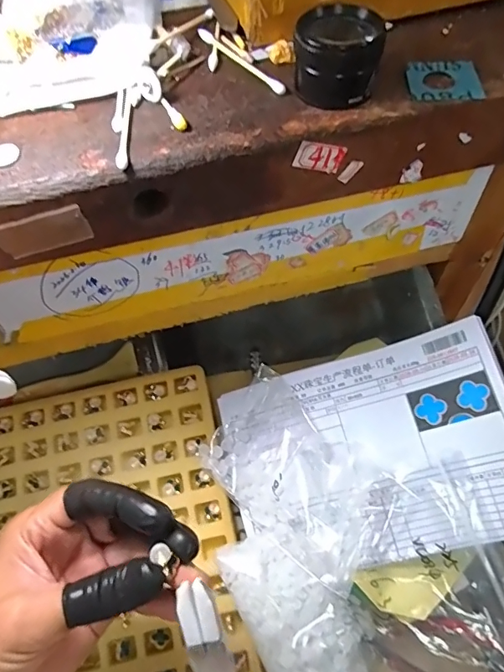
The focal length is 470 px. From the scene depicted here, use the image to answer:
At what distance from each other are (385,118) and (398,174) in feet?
0.12

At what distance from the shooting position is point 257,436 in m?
0.37

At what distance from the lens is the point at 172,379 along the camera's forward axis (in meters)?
0.39

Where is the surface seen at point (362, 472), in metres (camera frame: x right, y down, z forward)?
(0.080, 0.100, 0.344)

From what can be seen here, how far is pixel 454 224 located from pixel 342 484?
201 mm

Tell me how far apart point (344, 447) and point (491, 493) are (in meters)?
0.10

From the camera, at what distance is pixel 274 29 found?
248 millimetres

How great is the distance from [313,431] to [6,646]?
8.89 inches

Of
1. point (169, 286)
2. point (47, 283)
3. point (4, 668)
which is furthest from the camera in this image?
point (169, 286)

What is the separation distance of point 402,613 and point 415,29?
367 mm

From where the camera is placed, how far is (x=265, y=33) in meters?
0.25

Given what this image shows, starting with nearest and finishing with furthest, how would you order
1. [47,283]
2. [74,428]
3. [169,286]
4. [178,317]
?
[47,283] < [169,286] < [178,317] < [74,428]

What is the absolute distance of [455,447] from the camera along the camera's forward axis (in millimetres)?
332

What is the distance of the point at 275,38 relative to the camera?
9.89 inches

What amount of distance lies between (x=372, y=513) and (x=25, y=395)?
0.982 ft

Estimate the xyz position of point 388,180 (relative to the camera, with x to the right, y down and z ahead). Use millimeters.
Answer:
(74, -84, 254)

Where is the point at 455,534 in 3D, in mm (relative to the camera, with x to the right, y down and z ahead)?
(139, 135, 320)

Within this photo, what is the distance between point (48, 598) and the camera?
0.22 m

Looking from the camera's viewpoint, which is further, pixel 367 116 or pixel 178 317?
pixel 178 317

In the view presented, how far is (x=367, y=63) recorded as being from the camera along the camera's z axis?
0.22 m

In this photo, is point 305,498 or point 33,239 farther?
point 305,498

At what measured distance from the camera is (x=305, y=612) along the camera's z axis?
31.8cm

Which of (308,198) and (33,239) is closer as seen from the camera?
(33,239)
